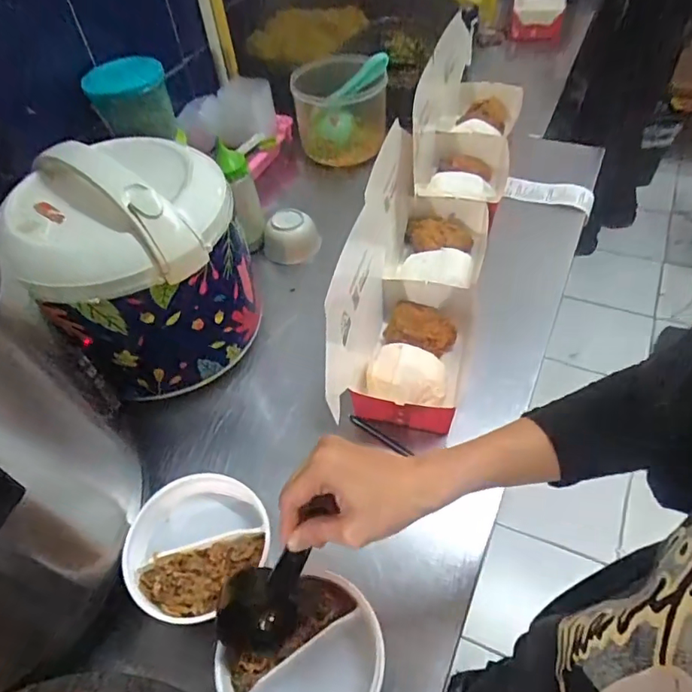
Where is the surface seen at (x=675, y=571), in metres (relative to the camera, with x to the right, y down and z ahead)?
(0.146, 0.100, 0.232)

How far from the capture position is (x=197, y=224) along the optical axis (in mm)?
623

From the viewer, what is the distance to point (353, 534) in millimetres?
338

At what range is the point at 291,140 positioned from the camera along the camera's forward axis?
978 millimetres

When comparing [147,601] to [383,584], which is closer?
[147,601]

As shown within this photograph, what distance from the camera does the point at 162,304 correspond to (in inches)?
20.79

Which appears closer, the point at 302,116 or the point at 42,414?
the point at 42,414

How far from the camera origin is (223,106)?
3.055 feet

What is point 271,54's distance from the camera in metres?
1.14

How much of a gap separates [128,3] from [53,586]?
0.87 metres

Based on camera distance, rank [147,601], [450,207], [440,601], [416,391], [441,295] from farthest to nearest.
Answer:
[450,207]
[441,295]
[416,391]
[440,601]
[147,601]

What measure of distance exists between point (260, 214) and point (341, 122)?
255 mm

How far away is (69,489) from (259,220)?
500 millimetres

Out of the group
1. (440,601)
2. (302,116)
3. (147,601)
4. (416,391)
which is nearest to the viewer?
(147,601)

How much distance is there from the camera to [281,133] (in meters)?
0.96

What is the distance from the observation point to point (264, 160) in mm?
937

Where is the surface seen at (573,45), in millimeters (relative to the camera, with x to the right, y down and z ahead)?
(585, -772, 1394)

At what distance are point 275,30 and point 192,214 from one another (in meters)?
0.70

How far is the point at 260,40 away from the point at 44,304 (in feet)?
2.85

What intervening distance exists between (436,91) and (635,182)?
5.296ft

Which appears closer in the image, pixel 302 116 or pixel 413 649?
pixel 413 649

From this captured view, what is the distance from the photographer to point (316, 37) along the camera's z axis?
110.6 cm

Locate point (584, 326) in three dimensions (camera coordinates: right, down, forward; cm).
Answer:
(79.1, -6.5, 176.4)
